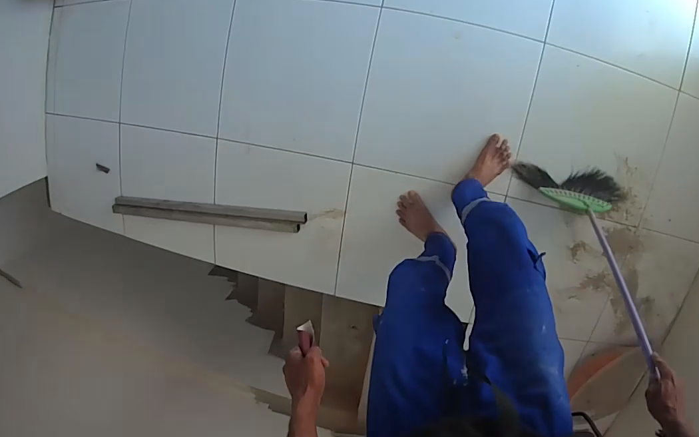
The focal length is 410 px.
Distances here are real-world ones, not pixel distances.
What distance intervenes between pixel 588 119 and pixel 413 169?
0.585 meters

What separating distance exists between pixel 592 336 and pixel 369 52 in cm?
134.5

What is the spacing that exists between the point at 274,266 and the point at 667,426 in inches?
52.96

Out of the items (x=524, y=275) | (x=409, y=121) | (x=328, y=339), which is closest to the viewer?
(x=524, y=275)

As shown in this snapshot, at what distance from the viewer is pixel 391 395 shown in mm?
556

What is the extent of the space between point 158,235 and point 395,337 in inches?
53.24

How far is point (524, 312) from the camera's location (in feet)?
1.929

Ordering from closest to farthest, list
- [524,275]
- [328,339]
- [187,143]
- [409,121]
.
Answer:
[524,275] → [409,121] → [187,143] → [328,339]

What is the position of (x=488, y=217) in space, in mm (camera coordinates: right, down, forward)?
(294, -2, 839)

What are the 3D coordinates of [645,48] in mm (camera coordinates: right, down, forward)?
(910, -555, 966)

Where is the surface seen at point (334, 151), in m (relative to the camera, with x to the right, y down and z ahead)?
(-0.052, -0.219, 1.334)

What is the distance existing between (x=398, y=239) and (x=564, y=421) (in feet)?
3.113

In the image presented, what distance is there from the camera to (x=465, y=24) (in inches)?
42.05

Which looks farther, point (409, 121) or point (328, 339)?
point (328, 339)

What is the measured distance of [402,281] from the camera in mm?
858

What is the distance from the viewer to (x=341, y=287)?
5.031 ft

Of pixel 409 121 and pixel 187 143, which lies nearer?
pixel 409 121

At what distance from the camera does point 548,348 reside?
52.6 centimetres

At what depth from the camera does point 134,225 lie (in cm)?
166.3

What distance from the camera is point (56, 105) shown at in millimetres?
1630

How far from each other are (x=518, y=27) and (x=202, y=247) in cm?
140.6

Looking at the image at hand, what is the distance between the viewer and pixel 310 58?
1.255 metres
